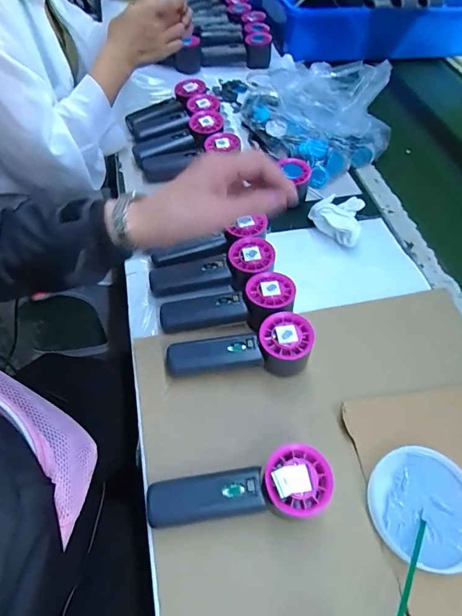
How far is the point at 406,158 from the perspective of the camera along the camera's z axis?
0.727m

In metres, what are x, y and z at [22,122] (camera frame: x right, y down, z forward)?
(-0.279, -0.248, 0.507)

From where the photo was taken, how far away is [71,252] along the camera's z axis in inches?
13.25

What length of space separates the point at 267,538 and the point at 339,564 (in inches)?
2.67

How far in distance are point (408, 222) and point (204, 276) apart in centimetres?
35.1

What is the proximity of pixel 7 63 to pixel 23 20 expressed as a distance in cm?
7.7

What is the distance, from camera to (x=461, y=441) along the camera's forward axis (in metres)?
0.377

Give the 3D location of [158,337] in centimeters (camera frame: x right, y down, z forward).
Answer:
(-8.6, 3.5, 44.9)

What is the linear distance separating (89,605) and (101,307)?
0.642 m

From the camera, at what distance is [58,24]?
65.4 cm

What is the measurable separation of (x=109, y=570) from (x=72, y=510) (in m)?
0.153

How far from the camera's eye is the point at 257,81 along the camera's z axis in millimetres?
809

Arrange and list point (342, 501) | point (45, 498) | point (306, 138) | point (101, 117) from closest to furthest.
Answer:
point (45, 498)
point (342, 501)
point (101, 117)
point (306, 138)

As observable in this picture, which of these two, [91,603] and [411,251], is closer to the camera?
[91,603]

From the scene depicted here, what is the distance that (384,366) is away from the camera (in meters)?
0.597

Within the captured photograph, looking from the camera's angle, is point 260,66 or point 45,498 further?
point 260,66

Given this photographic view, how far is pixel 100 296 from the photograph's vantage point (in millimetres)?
936

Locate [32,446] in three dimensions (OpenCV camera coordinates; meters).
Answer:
(-0.198, 0.138, 0.381)

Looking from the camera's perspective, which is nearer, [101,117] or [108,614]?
[108,614]

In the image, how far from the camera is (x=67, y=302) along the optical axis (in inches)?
48.79

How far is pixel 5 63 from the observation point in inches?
18.68

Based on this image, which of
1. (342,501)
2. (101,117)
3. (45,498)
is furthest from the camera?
(101,117)

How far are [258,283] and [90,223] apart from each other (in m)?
0.195
